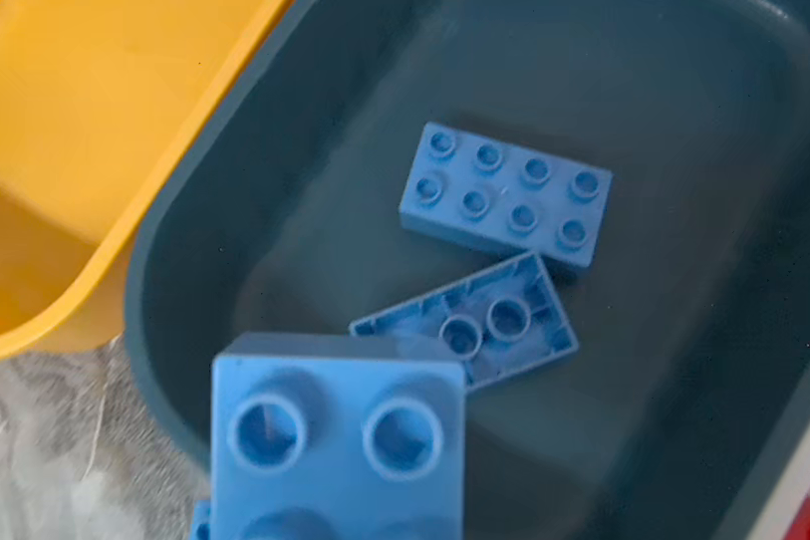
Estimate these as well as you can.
1. Which horizontal direction in the camera image points from the blue brick seen at (493,196) toward the blue lego seen at (334,412): left or right?
a: right b: left
b
2. Rebuilding this photo as paper cutout layers, should the blue brick seen at (493,196) be placed behind the blue lego seen at (334,412)?
a: no b: yes
b
3. Which piece, left or right, would the blue lego seen at (334,412) land in if the picture were sliced top to bottom at a point between the blue brick seen at (493,196) and the blue lego seen at (334,412)?
a: right b: left
b
4. If a sonar at the camera pinged, whose echo would come back first, the blue lego seen at (334,412) or the blue brick seen at (493,196)?
a: the blue lego b: the blue brick
a
